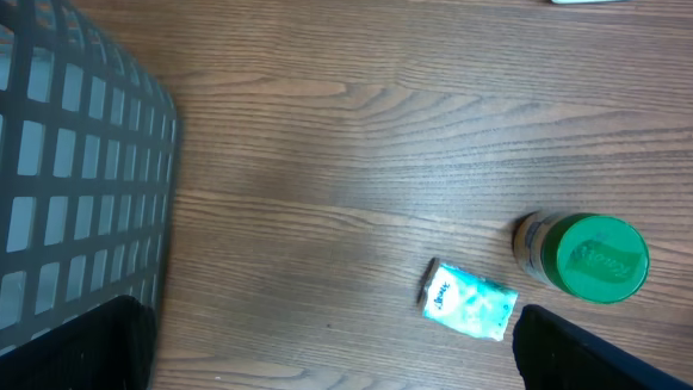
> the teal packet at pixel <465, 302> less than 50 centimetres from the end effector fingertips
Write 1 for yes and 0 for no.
1
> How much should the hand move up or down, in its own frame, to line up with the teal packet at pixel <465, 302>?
17.3 centimetres down
